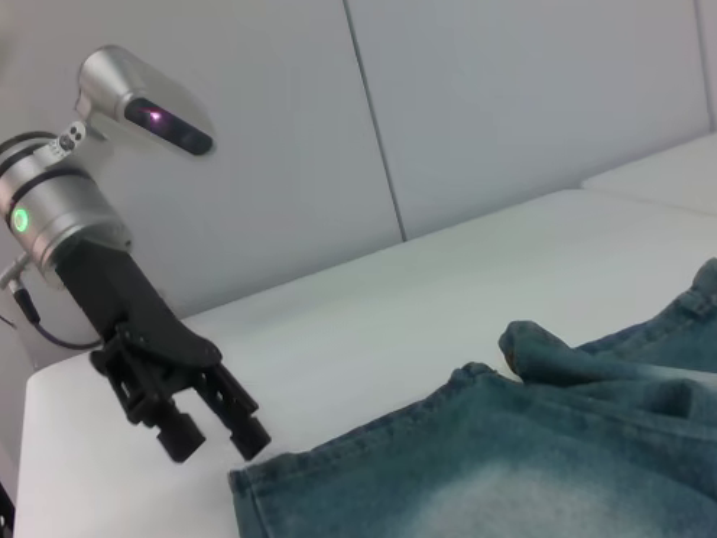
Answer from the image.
1. How far into the scene is point [713, 407], counting from the camera in metres?
0.406
2. Which one is less deep in the scene, point [93, 483] or point [418, 191]?
point [93, 483]
3. How far away from the viewer does point [674, 15] sit in metres?
0.977
4. How far back from the lens is point [67, 113] in metres?
0.833
